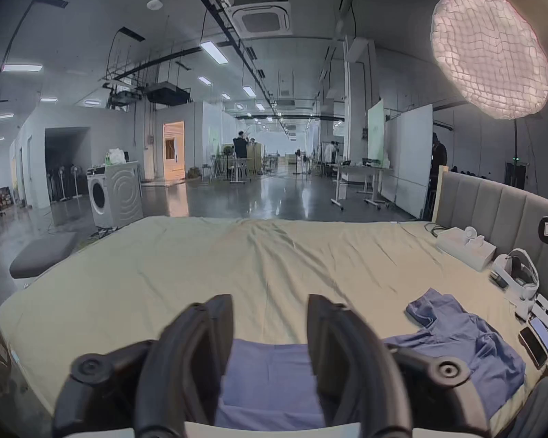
[request] Given the surface at (391, 127) and the surface at (161, 313), return the one farther from the camera.
[reply] surface at (391, 127)
[request] Along the optical axis, what's the offset from the surface at (255, 240) to the surface at (332, 208), in metres? Leave out the unit.
[reply] 2.38
[request] Work out how far the surface at (397, 62) is from the camera's viewpoint. (Unit: metres) Leave out the unit.
[reply] 4.48
[request] camera to the surface at (321, 151) distance pls
(Unit: metres) Leave out the unit.
[reply] 6.47
